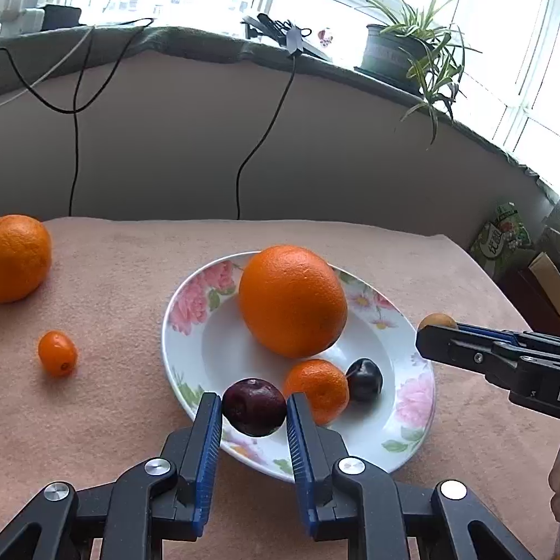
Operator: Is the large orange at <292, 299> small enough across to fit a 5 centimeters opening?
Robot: Nope
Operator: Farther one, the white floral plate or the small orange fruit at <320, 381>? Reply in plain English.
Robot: Of the white floral plate and the small orange fruit at <320, 381>, the more remote from the camera is the white floral plate.
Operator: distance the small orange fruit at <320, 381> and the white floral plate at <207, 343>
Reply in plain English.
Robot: Taking depth into account, the small orange fruit at <320, 381> and the white floral plate at <207, 343> are 7.1 centimeters apart.
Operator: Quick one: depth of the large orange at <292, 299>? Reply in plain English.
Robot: The camera sees the large orange at <292, 299> at a depth of 18.6 centimeters.
